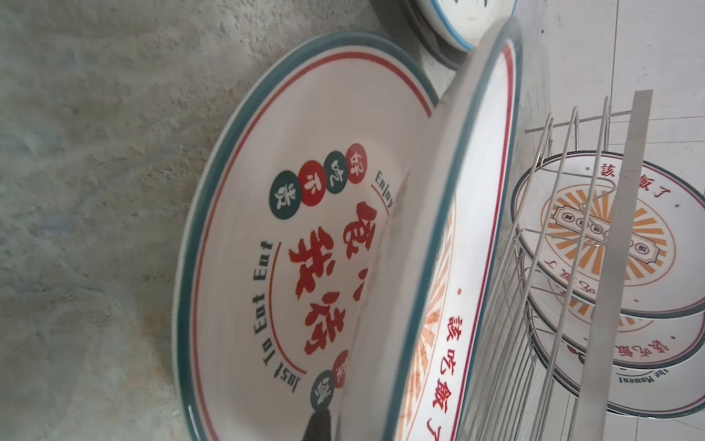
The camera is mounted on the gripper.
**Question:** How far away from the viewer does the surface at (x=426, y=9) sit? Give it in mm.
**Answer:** Approximately 170 millimetres.

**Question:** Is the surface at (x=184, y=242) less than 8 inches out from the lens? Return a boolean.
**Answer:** True

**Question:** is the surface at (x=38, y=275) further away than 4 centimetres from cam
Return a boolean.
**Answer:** True

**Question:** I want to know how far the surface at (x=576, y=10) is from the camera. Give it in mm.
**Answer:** Roughly 497 millimetres.

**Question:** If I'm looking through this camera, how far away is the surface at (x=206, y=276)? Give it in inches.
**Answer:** Roughly 4.5 inches.

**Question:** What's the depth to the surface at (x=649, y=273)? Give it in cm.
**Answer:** The depth is 32.8 centimetres.

